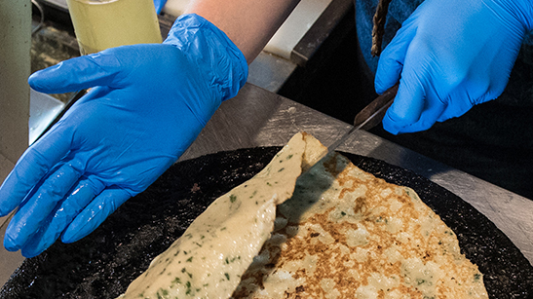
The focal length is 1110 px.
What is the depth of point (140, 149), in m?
0.87
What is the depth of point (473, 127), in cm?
102.4
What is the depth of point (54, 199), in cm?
84.3
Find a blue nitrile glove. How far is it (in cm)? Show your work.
Position in the image: (116, 130)
Edge pixels: (5, 234), (221, 31)
Apparent size = √((221 − 5)² + (234 − 31)²) = 296 px
Real size ≈ 23.0 cm
Distance from the camera = focal length × real size / apparent size = 1110 × 23.0 / 296 = 86.2 cm
